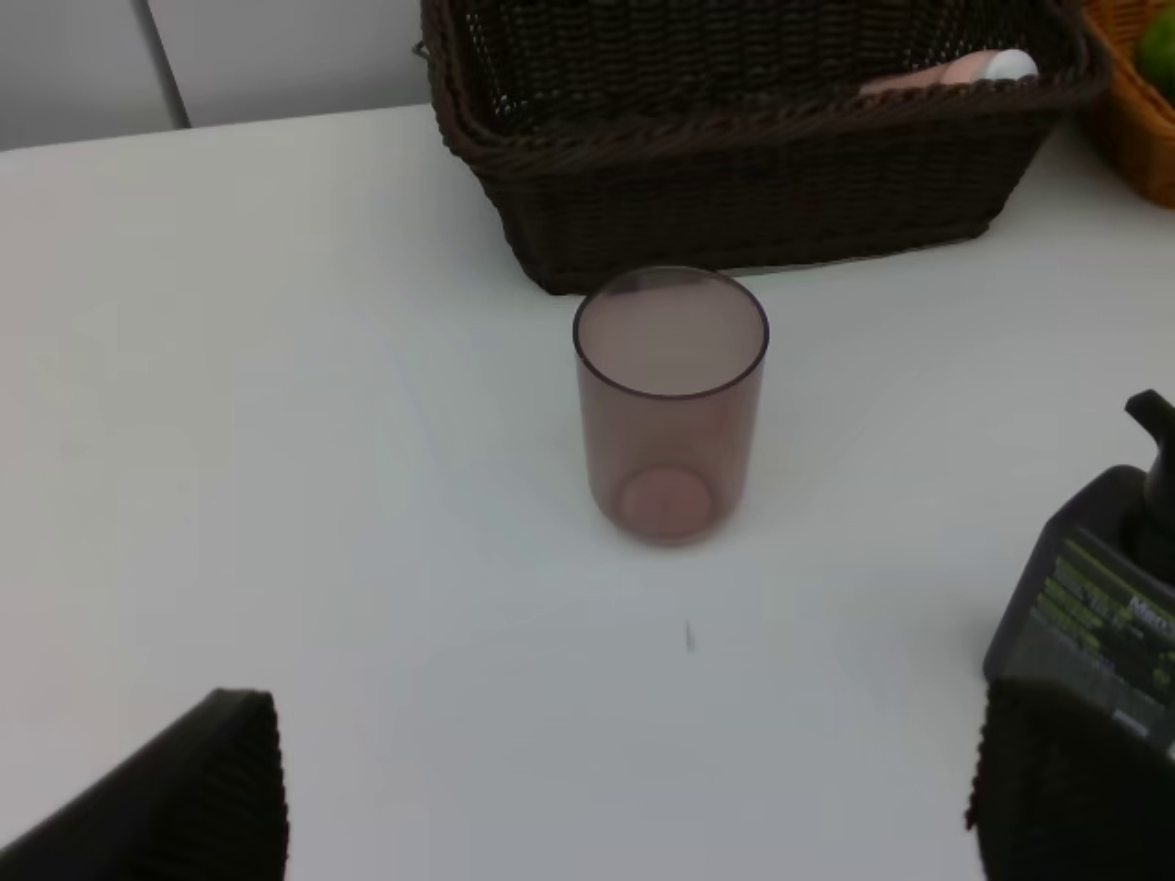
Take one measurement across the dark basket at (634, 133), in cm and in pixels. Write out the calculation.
Actual size ≈ 26.7 cm
Opposite edges: (450, 146), (1038, 146)
Size in pixels = 1038 − 450 = 588 px
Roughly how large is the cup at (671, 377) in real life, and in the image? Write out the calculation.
Actual size ≈ 11.0 cm
Opposite edges: (671, 268), (671, 544)
Size in pixels = 544 − 268 = 276 px
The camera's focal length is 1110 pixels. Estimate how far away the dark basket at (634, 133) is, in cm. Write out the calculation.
Depth = focal length × actual size ÷ size in pixels = 1110 × 26.7 ÷ 588 = 50.4 cm
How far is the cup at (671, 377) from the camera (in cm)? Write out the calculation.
Depth = focal length × actual size ÷ size in pixels = 1110 × 11.0 ÷ 276 = 44.2 cm
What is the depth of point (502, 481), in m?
0.482
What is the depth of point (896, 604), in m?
0.436
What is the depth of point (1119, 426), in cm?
49.0
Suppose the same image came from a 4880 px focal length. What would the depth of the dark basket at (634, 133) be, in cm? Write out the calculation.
Depth = focal length × actual size ÷ size in pixels = 4880 × 26.7 ÷ 588 = 221.6 cm
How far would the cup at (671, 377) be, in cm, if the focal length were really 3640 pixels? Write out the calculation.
Depth = focal length × actual size ÷ size in pixels = 3640 × 11.0 ÷ 276 = 145.1 cm
